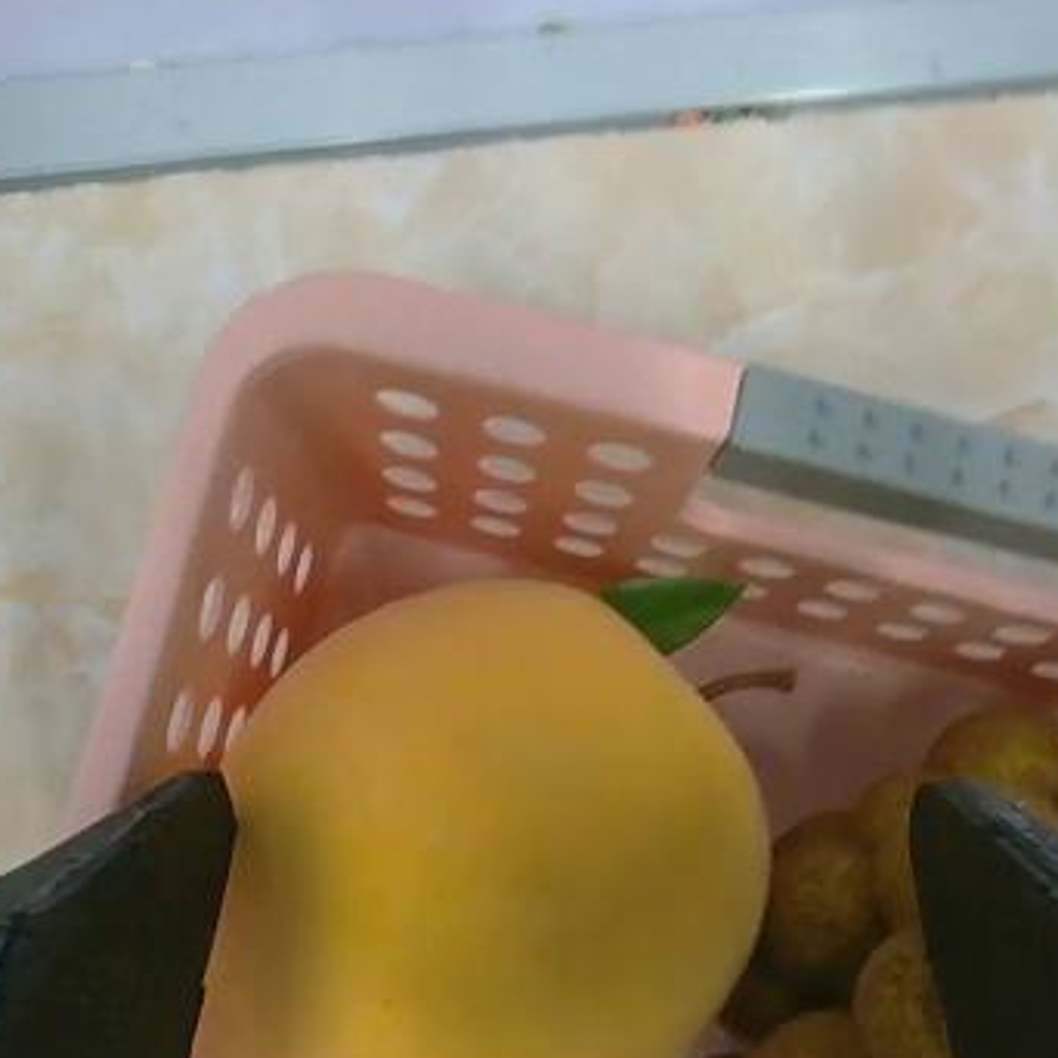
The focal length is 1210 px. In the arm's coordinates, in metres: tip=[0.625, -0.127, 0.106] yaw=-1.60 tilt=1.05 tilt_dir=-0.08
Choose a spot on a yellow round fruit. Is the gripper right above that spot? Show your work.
Yellow round fruit: pixel (493, 855)
Where the gripper would land: (574, 809)
Error right in the picture: about -0.010 m
Error up in the picture: about -0.005 m
Picture right, in the arm's axes = (cos(yaw), sin(yaw)) = (cos(-1.60), sin(-1.60)) = (-0.029, -1.000)
Picture up, in the arm's axes = (-sin(yaw), cos(yaw)) = (1.000, -0.029)
Move = error right * picture right + error up * picture up = -0.010 * (-0.029, -1.000) + (-0.005) * (1.000, -0.029) = (-0.005, 0.010) m
Target = tip + move = (0.625, -0.127) + (-0.005, 0.010) = (0.620, -0.117) m
Distance to move = sqrt((-0.005)^2 + 0.010^2) = 0.011 m
Lined up (within 0.02 m)? 0.011 < 0.02, so yes
